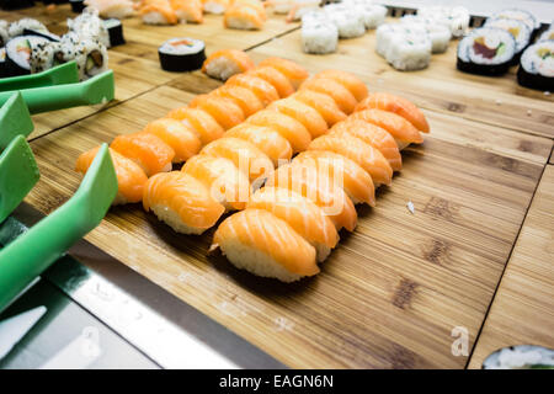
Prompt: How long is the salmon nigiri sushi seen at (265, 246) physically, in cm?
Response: 5.5 cm

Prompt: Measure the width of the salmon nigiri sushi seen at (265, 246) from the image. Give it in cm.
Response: 3.1 cm

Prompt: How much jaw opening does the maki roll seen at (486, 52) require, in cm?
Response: 5.3 cm

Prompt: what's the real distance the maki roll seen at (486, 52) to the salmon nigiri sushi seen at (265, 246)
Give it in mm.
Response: 331 mm

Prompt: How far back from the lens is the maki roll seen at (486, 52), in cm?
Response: 49.4 cm

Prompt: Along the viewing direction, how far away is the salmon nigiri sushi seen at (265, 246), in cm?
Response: 27.8 cm

